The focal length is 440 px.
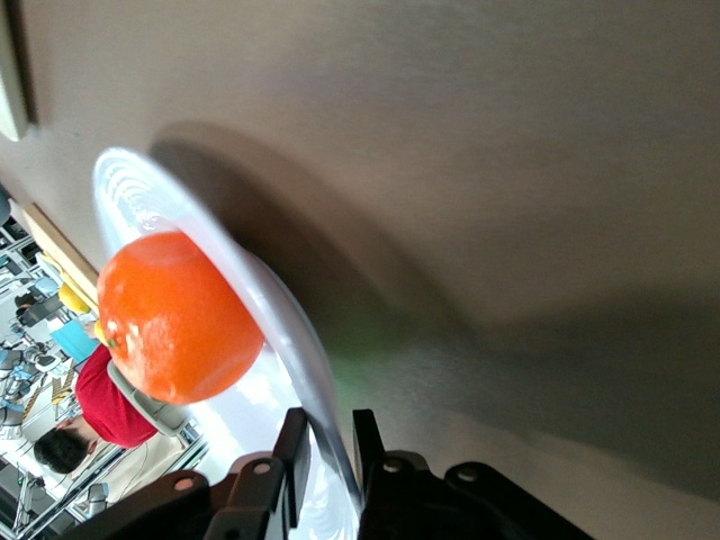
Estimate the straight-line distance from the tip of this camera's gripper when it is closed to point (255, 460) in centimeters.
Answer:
4.9

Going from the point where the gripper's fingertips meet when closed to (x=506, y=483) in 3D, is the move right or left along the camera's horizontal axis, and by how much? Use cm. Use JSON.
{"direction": "right", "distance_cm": 4.7}

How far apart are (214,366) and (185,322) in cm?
2.0

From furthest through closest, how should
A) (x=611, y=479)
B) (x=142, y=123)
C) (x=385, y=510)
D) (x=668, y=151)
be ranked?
(x=142, y=123) > (x=611, y=479) > (x=385, y=510) > (x=668, y=151)

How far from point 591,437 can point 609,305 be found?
0.049m

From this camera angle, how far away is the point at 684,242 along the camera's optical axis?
0.070m

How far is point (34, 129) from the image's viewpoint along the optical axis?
0.336 meters

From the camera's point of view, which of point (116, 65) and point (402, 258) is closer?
point (402, 258)

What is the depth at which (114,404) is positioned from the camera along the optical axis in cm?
169.4

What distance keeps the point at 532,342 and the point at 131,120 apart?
191 millimetres

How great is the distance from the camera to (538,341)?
10.7 centimetres

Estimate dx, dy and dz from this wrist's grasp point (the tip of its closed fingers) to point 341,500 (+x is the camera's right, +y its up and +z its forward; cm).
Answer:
(0.1, -4.0, 2.5)

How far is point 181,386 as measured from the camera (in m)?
0.159

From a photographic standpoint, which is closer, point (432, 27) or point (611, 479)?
point (432, 27)

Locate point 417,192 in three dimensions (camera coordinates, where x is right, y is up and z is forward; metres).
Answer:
(0.013, 0.019, 0.104)

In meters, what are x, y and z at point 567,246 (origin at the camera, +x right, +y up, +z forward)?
(0.040, 0.005, 0.085)

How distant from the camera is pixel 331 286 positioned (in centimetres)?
16.2

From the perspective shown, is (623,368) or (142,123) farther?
(142,123)

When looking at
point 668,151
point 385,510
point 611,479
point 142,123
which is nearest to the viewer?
point 668,151

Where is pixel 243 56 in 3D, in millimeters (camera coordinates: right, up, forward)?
(-32, 57, 115)

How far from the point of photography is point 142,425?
1.784 meters

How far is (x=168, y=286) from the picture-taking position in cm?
15.3

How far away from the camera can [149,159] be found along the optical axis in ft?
0.618

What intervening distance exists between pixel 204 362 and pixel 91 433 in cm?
191.8

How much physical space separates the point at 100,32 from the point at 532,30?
0.541ft

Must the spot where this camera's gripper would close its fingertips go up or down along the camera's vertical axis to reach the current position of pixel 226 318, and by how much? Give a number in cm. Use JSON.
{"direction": "up", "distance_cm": 4.3}

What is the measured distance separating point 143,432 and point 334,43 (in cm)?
206.7
